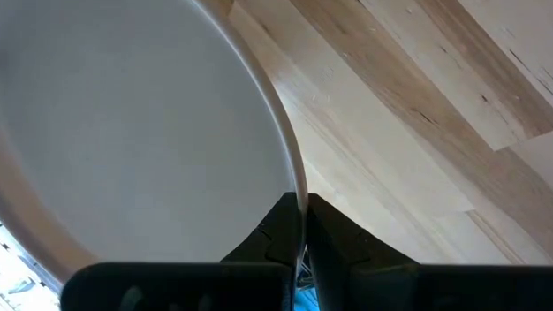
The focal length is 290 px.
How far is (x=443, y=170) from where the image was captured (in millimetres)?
249

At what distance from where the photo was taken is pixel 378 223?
0.347 metres

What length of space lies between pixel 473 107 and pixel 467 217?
115 millimetres

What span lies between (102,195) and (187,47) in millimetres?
109

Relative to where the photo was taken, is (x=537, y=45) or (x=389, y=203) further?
(x=389, y=203)

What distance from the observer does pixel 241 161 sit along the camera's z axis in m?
0.113

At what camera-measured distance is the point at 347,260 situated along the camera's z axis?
0.061 meters

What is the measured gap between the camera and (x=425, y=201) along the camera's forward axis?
0.282 metres

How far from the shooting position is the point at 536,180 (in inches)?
8.11

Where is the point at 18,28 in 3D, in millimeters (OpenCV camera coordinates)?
(-106, -52, 118)

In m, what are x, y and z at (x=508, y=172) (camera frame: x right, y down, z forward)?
(0.178, 0.013, 0.215)

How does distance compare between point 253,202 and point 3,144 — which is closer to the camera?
point 253,202

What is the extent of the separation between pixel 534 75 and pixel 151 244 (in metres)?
0.249

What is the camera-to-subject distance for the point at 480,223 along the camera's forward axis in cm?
25.7

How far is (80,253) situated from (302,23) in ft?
0.787

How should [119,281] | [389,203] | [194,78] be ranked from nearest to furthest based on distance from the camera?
[119,281] < [194,78] < [389,203]

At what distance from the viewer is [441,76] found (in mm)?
206

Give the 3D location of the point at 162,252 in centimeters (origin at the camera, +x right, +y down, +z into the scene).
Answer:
(-6.4, 5.4, 15.9)

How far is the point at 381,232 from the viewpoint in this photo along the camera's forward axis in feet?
1.162

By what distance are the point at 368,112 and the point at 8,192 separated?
0.870 feet

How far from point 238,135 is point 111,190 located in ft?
0.309

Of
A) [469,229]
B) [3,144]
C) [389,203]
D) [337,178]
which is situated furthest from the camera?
[337,178]

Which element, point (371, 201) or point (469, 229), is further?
point (371, 201)
